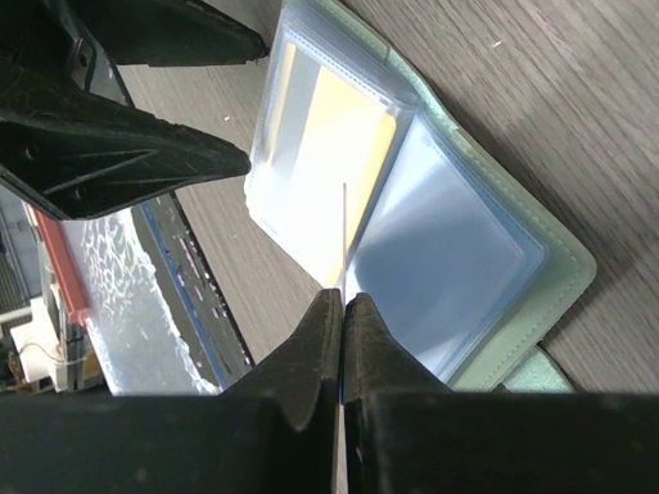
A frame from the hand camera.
1. Of the two, pixel (206, 403) and pixel (19, 255), which one is farther back?
(A) pixel (206, 403) (B) pixel (19, 255)
(B)
2. Of the two, pixel (141, 86) and pixel (243, 99), which one is farther back?
(A) pixel (243, 99) (B) pixel (141, 86)
(B)
3. Of the two, pixel (644, 356) and pixel (392, 158), which one is farther back?
(A) pixel (392, 158) (B) pixel (644, 356)
(A)
4. Camera distance of pixel (505, 57)?
(A) 29.2 centimetres (B) 15.3 centimetres
(B)
5. Could you work out the distance between pixel (206, 403) and pixel (392, 158)?
(A) 32.7 centimetres (B) 15.4 centimetres (C) 69.5 centimetres
(B)
6. What's the straight distance from pixel (19, 255) over to pixel (505, 57)?
(A) 415.0 centimetres (B) 833.5 centimetres (C) 206.6 centimetres
(A)
7. In the actual world, pixel (243, 99) is how far from pixel (644, 356)?
(A) 188.6 centimetres (B) 91.8 centimetres (C) 21.8 centimetres (D) 44.7 centimetres
(C)
